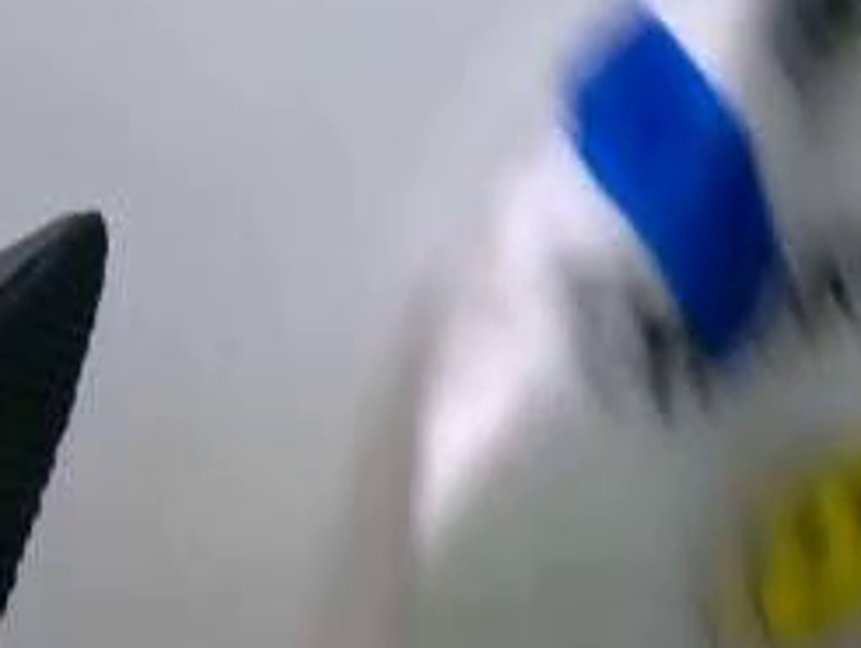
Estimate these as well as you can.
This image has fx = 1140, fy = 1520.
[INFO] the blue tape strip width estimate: 5.1 centimeters
